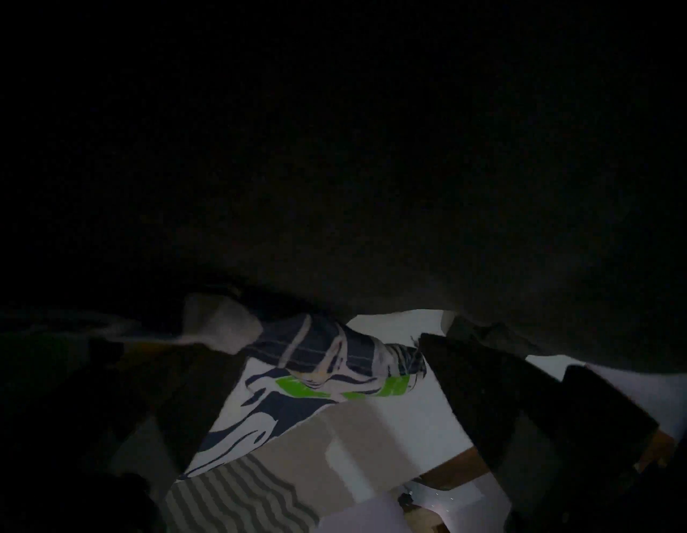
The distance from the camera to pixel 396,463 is 48cm.
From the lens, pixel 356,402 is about 55cm away.
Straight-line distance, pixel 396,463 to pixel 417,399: 14cm.
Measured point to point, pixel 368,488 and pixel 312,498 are 15cm apart.
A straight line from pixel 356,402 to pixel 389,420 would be 8cm long.
